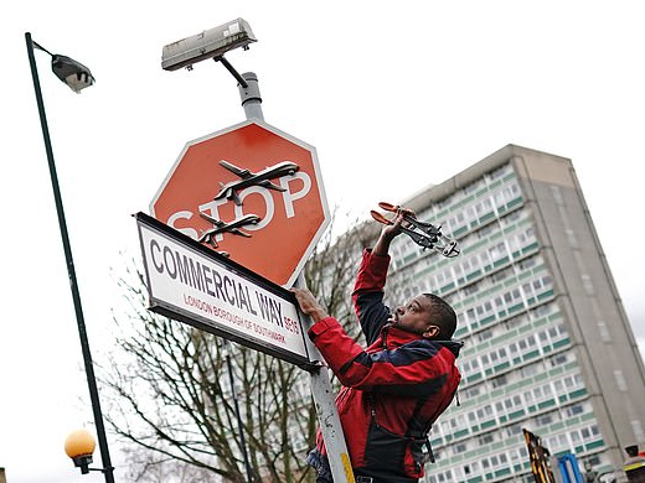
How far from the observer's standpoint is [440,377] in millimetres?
3528

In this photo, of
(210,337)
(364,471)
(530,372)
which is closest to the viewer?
(364,471)

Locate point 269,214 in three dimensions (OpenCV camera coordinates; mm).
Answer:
(-203, -103, 3930)

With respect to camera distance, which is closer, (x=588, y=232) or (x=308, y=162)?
(x=308, y=162)

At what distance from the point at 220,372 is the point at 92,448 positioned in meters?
6.15

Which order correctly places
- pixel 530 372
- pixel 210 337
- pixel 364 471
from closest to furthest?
1. pixel 364 471
2. pixel 210 337
3. pixel 530 372

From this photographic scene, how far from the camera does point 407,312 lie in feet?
12.3

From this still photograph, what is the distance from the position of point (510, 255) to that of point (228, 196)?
72463 millimetres

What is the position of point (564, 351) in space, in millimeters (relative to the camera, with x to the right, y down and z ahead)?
(16715, 7567, 70567)

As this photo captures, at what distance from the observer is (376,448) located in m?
3.56

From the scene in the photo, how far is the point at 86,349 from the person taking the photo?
39.4 ft

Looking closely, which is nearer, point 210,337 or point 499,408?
point 210,337

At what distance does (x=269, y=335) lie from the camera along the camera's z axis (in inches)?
135

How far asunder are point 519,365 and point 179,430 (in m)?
57.0

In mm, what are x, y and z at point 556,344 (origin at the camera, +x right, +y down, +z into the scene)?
(16288, 7216, 71312)

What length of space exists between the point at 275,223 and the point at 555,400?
69923mm

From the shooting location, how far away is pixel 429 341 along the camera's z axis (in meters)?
3.65

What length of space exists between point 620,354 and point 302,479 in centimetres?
5868

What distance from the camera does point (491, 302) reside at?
2998 inches

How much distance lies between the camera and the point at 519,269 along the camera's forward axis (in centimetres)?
7473

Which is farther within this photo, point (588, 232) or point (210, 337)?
point (588, 232)

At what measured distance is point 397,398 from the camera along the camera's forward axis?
3531 millimetres

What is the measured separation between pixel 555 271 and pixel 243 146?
230 feet
